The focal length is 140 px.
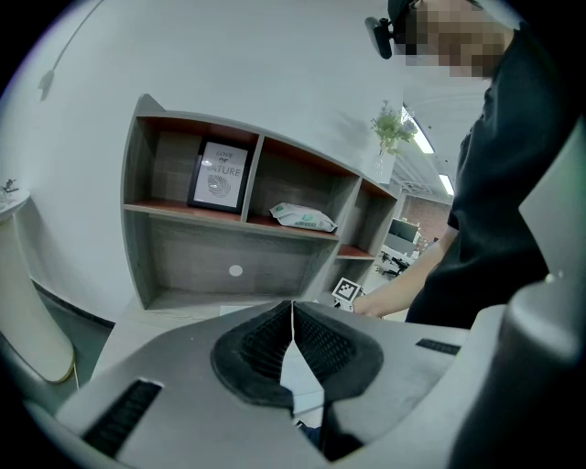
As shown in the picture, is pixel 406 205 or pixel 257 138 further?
pixel 406 205

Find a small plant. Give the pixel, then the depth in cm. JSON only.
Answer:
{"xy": [392, 131], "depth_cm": 35.4}

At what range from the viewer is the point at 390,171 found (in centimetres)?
60.1

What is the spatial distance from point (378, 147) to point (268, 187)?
1.803 feet

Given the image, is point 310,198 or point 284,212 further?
point 310,198

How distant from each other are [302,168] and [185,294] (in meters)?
0.638

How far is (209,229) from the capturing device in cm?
41.0

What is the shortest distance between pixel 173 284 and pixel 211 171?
43.6 cm

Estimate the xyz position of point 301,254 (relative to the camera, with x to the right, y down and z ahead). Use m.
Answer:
(0.038, 0.085, 0.576)

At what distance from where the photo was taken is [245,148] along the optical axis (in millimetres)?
360

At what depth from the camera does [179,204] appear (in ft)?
1.019

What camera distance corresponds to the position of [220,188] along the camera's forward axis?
1.161 feet

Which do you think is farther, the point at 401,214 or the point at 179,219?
the point at 401,214

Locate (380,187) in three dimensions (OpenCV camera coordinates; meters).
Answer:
(0.315, -0.168, 0.436)

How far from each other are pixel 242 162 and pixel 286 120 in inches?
7.84

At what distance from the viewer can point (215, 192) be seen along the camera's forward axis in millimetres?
351

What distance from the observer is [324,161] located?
0.358 m

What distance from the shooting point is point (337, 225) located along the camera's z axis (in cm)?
46.6
